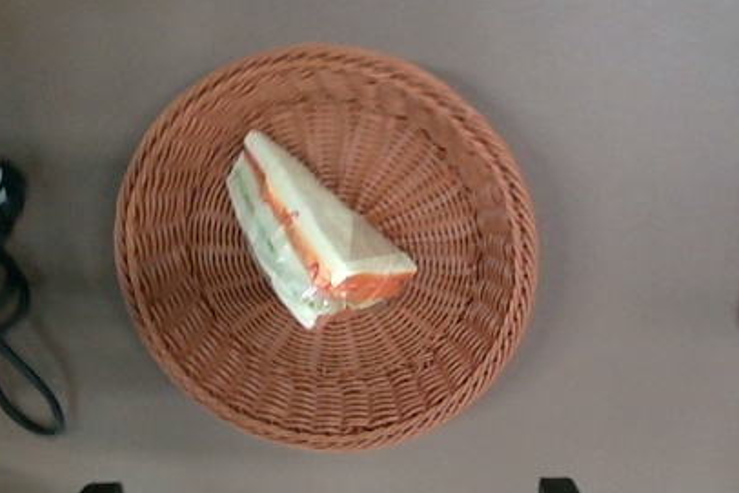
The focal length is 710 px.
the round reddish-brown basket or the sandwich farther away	The round reddish-brown basket.
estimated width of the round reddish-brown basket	29.1 centimetres.
